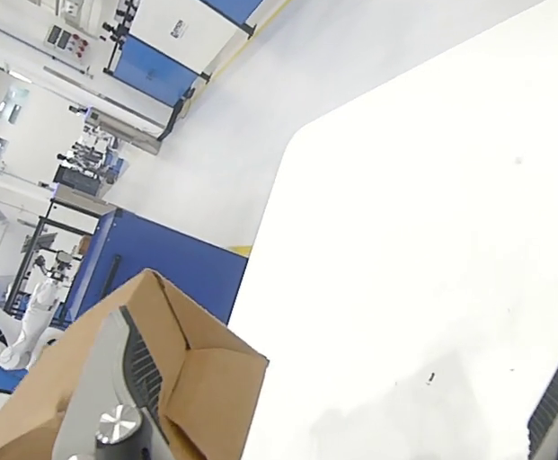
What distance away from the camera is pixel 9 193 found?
6.02m

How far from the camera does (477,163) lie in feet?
1.36

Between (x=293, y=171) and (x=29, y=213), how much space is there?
246.05 inches

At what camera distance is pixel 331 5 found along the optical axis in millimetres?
3047

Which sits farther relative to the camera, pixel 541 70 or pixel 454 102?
pixel 454 102

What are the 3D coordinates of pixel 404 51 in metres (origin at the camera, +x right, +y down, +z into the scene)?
(0.568, -0.778, 1.952)

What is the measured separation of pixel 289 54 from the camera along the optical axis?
3370 millimetres

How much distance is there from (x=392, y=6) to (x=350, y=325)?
220.5 cm

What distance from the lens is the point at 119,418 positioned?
8.6 centimetres

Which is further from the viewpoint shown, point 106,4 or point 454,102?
point 106,4

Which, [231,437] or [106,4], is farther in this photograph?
[106,4]

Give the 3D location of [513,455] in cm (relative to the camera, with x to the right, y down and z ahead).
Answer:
(16.4, 15.6, 26.6)

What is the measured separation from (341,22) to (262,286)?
8.149 ft

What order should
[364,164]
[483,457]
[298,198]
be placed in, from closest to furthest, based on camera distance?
[483,457] < [364,164] < [298,198]

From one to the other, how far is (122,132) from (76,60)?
94.0 centimetres

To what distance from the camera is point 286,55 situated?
3.44 metres

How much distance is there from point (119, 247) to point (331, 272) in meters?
0.99

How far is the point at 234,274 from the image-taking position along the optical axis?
4.977 feet

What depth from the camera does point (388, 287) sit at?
448mm

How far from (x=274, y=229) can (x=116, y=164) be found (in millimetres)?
5949

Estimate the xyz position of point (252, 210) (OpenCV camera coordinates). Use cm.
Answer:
(-13.0, -11.0, 277.3)

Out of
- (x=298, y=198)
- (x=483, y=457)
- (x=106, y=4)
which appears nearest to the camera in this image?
(x=483, y=457)

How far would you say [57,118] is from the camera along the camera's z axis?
618.9cm
